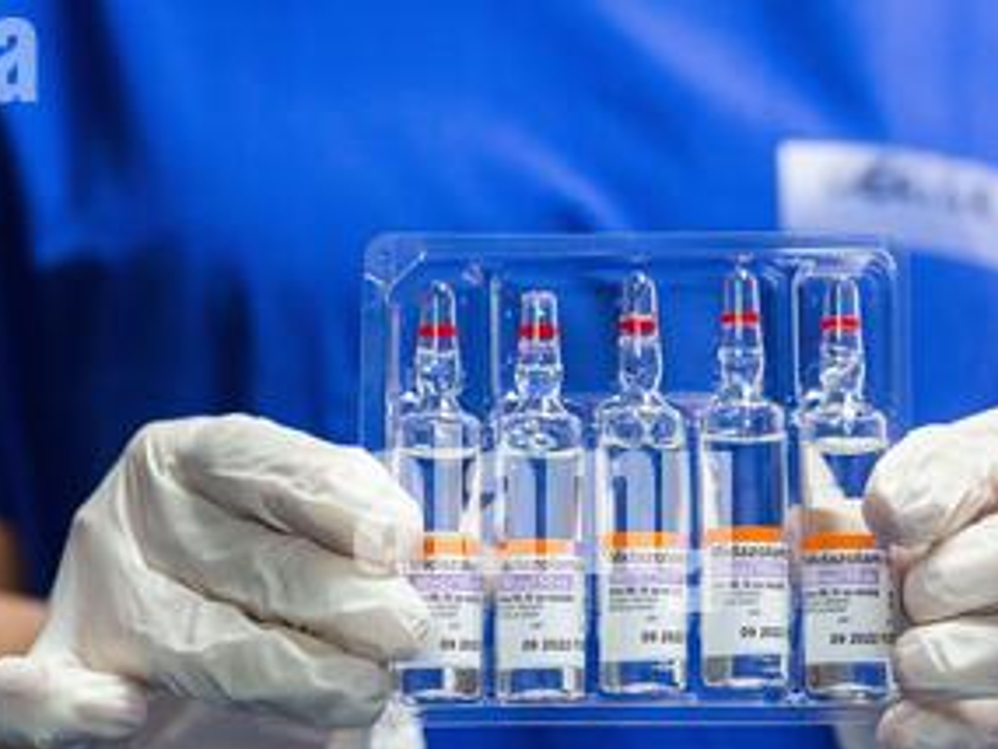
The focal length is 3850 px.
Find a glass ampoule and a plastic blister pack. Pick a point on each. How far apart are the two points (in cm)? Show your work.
Glass ampoule: at (842, 519), depth ≈ 75.4 cm
Plastic blister pack: at (642, 467), depth ≈ 77.8 cm
Difference across the image ≈ 4.0 cm
Depth difference = 77.8 - 75.4 = 2.4 cm
Total distance = √(difference across the image² + depth difference²) = √(4.0² + 2.4²) = 4.7 cm
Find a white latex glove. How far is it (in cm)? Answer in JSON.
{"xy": [225, 638], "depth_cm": 75.0}
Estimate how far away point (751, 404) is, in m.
0.785
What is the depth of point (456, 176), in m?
0.832
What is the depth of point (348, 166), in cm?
82.9
